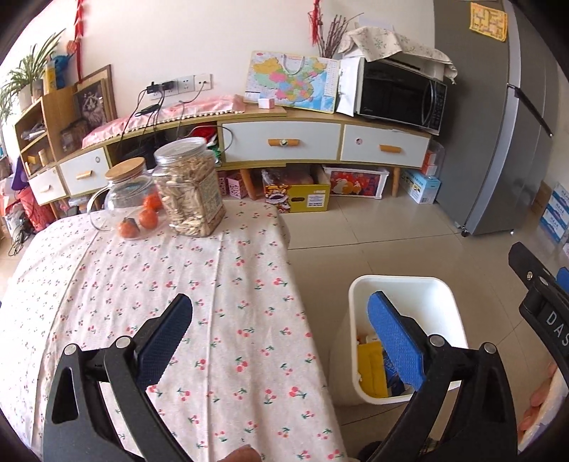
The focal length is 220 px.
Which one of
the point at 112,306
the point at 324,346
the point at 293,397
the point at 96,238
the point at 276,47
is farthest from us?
the point at 276,47

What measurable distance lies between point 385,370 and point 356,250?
19.69 inches

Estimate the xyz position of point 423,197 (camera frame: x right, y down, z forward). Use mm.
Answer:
(806, -215, 1033)

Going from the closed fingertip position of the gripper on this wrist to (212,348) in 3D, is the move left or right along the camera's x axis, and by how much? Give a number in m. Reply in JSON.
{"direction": "left", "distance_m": 0.078}

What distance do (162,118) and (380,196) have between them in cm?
109.5

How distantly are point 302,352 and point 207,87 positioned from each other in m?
1.13

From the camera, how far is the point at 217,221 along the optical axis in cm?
38.3

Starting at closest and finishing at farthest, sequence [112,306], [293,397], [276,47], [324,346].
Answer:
[293,397] → [112,306] → [324,346] → [276,47]

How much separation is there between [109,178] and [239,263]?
28.0 cm

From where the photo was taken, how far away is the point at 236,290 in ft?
0.93

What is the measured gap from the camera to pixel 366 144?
0.85m

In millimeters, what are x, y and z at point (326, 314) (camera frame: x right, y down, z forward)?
(134, 232, 601)

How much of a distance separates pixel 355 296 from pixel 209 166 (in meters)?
0.33

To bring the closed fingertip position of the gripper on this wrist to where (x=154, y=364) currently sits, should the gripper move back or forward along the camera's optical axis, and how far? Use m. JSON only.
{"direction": "back", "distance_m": 0.067}

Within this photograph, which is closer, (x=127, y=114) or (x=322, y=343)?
(x=322, y=343)

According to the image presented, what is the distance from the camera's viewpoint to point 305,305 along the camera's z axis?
0.62 meters

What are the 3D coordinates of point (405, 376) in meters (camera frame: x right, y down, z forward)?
(0.048, 0.055, 0.061)

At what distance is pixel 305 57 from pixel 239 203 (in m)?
0.85

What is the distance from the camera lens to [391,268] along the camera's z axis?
72.4 cm

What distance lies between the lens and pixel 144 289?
27.5 centimetres

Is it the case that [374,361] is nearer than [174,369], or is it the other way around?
[174,369]

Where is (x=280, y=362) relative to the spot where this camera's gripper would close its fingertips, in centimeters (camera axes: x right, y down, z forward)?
(0.0, 10.7, 8.5)

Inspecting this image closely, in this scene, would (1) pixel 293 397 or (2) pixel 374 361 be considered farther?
(2) pixel 374 361

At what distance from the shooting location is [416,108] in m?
0.70

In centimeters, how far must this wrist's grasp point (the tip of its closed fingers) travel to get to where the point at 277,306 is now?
15.3

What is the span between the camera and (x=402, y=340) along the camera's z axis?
0.07 m

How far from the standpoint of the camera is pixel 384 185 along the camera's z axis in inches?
43.29
